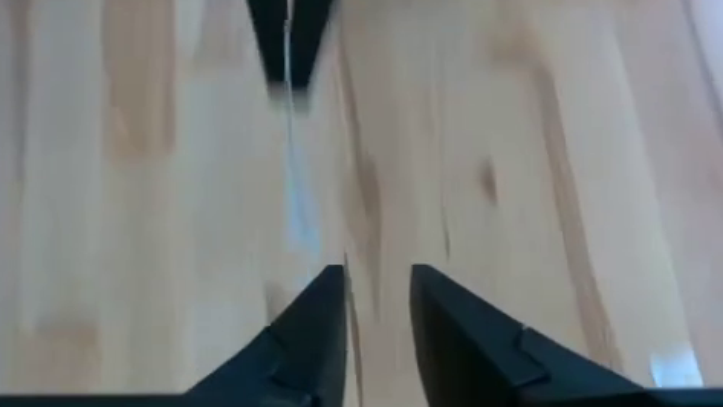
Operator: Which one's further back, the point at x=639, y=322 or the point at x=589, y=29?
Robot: The point at x=589, y=29 is farther.
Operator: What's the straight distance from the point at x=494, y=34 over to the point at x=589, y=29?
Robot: Roughly 58 mm.
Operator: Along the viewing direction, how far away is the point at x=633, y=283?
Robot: 269 mm or so.
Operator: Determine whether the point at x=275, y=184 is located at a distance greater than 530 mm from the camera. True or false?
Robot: false
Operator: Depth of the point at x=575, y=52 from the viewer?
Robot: Somewhere near 301 mm.
